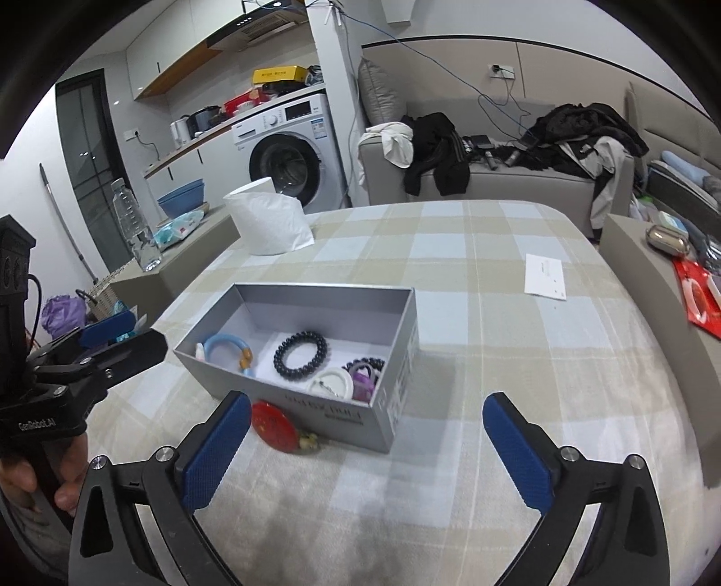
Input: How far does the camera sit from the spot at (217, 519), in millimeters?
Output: 134
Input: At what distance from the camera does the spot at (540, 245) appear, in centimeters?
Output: 32.3
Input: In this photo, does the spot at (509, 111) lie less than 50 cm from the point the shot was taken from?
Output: no
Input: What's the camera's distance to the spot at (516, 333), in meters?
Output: 0.221
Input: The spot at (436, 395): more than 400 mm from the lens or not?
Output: no
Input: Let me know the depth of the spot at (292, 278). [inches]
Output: 14.6
